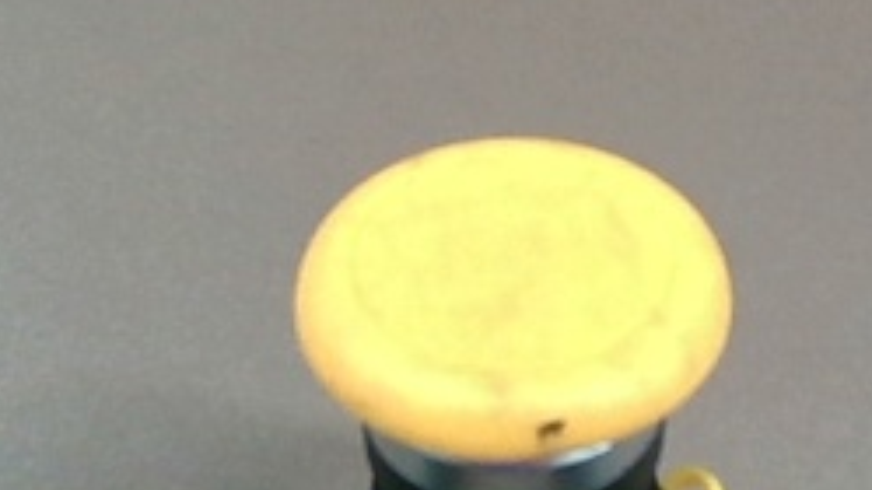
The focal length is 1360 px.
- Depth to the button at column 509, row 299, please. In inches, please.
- roughly 4.3 inches
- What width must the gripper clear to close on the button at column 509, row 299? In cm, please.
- roughly 3.6 centimetres
